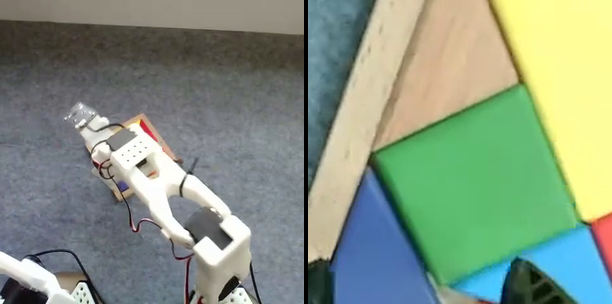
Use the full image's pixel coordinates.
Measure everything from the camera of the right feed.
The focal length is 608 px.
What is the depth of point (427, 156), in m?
0.129
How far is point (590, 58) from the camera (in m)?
0.126
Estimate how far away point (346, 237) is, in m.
0.136
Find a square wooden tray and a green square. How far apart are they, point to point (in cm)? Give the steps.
Square wooden tray: pixel (399, 35), depth ≈ 12.3 cm
Green square: pixel (474, 184), depth ≈ 13.1 cm
Difference in the image plane ≈ 3.5 cm
Depth difference = 13.1 - 12.3 = 0.8 cm
Total distance = √(difference in the image plane² + depth difference²) = √(3.5² + 0.8²) = 3.6 cm
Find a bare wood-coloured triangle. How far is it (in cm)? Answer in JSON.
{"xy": [454, 42], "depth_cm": 12.4}
